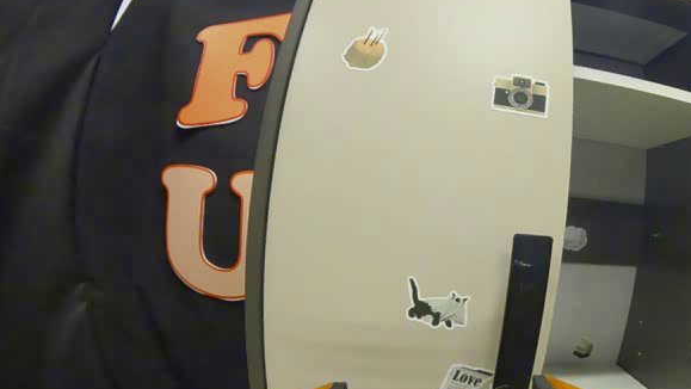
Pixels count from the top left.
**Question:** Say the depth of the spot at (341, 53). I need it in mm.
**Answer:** approx. 337 mm

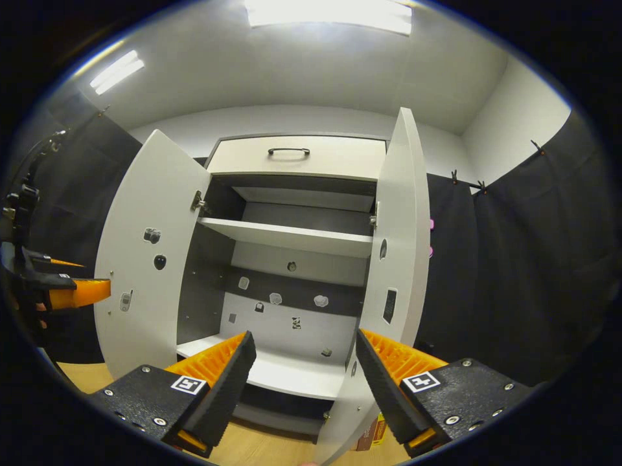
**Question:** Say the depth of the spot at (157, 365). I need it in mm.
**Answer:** approx. 326 mm

